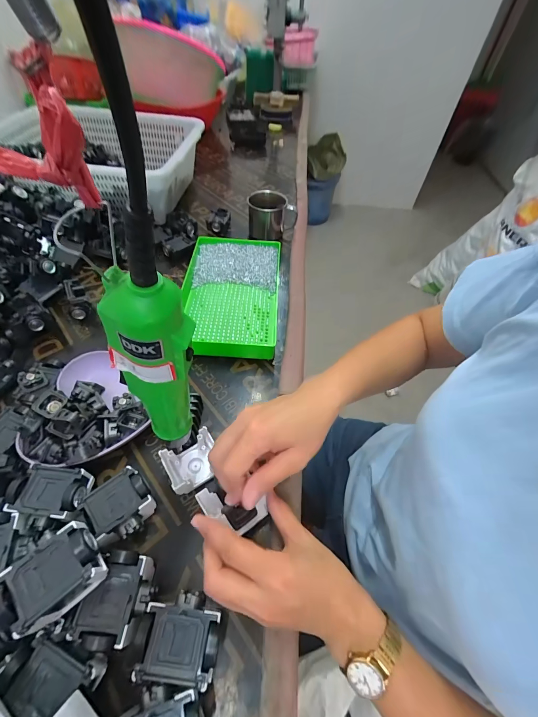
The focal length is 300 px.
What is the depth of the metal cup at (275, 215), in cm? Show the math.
Edge pixels: (271, 190), (271, 241)
Real span ≈ 10.4 cm
Apparent span = 241 - 190 = 51 px
Distance from the camera = focal length × real span / apparent span = 300 × 10.4 / 51 = 61.2 cm
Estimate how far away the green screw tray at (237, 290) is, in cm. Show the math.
Edge pixels: (231, 238), (231, 357)
Real span ≈ 18.9 cm
Apparent span = 357 - 238 = 119 px
Distance from the camera = focal length × real span / apparent span = 300 × 18.9 / 119 = 47.6 cm
